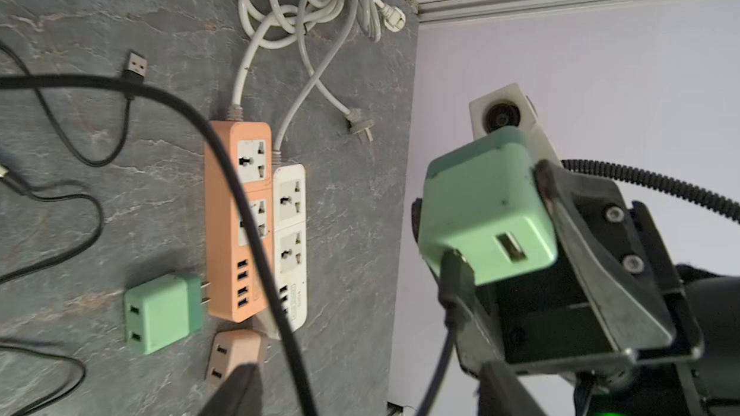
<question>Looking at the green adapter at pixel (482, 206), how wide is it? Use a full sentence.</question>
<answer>Width-wise, the green adapter at pixel (482, 206) comes in at 3.7 cm.</answer>
